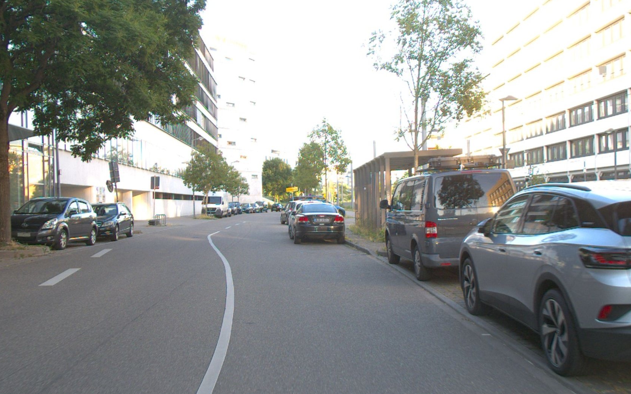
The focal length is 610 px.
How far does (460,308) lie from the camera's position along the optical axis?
8601 millimetres

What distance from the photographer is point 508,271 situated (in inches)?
256

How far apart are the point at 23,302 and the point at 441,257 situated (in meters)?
6.80

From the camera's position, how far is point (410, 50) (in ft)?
50.4

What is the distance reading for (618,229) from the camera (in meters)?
4.82

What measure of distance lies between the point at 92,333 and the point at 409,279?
647 cm

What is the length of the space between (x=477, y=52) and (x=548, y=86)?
196 ft

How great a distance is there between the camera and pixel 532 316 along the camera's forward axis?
19.9ft

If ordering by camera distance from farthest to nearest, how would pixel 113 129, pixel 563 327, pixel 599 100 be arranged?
pixel 599 100 > pixel 113 129 > pixel 563 327

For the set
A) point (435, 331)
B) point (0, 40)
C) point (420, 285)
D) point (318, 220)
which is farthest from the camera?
point (318, 220)

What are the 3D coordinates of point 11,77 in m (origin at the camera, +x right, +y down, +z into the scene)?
(-7.34, -2.76, 14.56)

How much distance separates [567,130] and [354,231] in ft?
160

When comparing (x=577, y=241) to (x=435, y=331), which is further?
(x=435, y=331)

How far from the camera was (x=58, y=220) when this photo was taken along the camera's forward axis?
18280 mm

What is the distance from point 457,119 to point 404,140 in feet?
5.13

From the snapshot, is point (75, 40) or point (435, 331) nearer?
point (435, 331)

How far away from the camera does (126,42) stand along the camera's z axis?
1393cm

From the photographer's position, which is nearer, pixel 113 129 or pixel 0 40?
pixel 0 40

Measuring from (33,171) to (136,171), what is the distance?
1744 centimetres

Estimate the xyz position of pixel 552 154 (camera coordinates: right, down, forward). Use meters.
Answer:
(27.21, -4.68, 70.18)

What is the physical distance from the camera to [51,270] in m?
13.5

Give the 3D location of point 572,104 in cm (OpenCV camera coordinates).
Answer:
(2686, -929, 6417)

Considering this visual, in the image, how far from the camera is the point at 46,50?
1738cm
